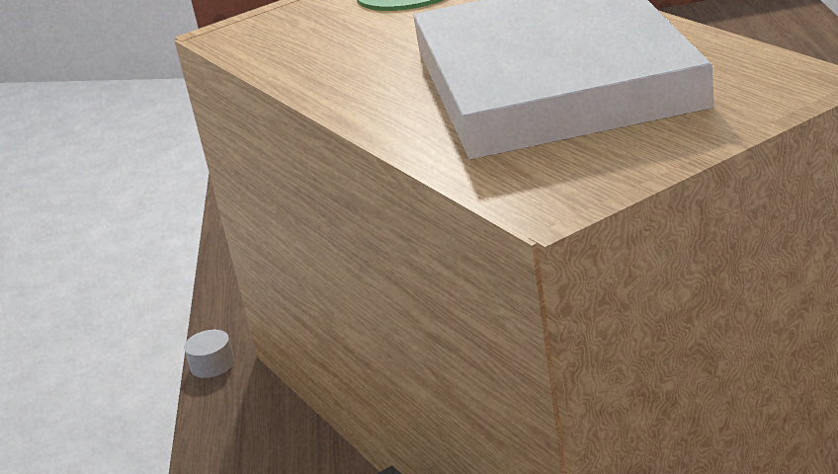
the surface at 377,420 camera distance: 105.3cm
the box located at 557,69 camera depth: 85.4cm
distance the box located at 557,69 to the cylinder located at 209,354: 53.8cm
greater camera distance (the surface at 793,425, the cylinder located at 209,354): the cylinder located at 209,354
